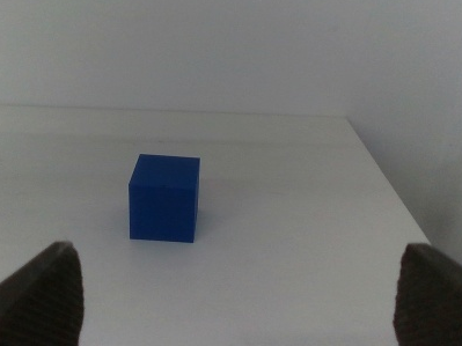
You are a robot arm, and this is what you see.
Tell me the along-axis distance from the gripper's tips to the blue cube @ (165,179). In centimetres, please. Digits only. 26.6
How far must the arm move sideways so the gripper is aligned with the blue cube @ (165,179), in centimetres? Digits only. Use signs: + is left. 4.7
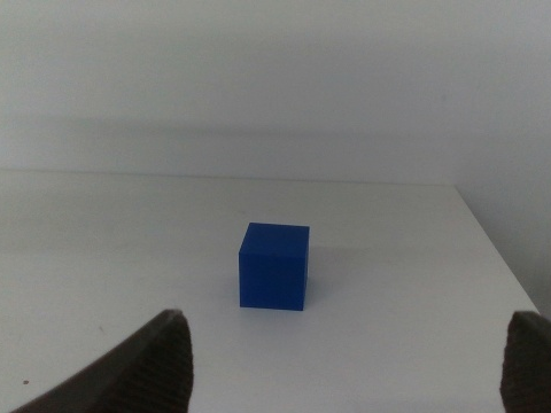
Tell me the along-axis distance from the gripper's tips to the blue cube @ (273,251). In centimetres, please. Digits only. 26.0
How far must the arm move sideways so the gripper is aligned with the blue cube @ (273,251), in centimetres? Digits only. Positive means left. 4.6
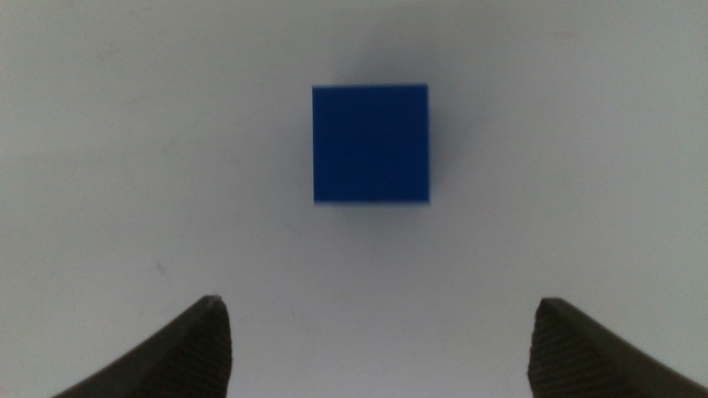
Tell me the along-axis distance from the gripper's tips to the blue cube @ (370,117). In centimetres, please. Digits only. 11.6
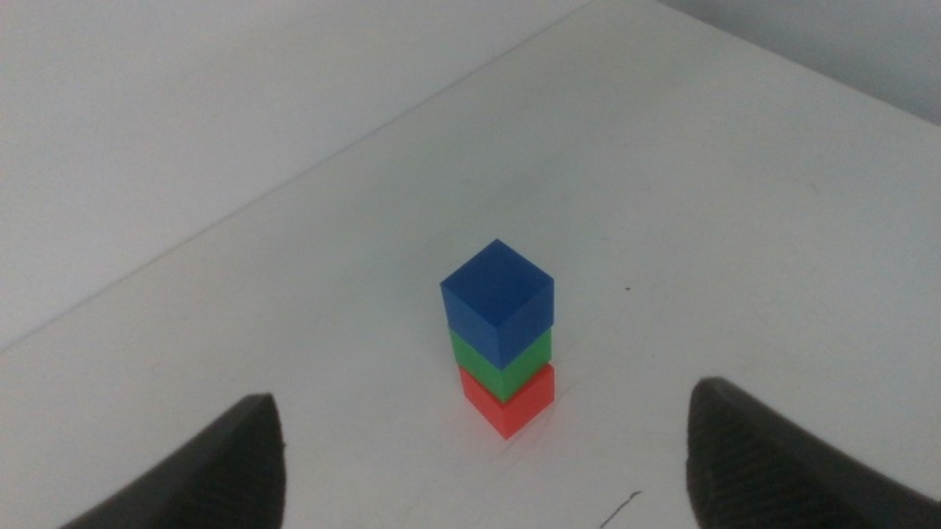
Tell me the along-axis distance from the gripper's tips to the blue cube @ (497,293). In centimetres, please. Digits only. 27.4
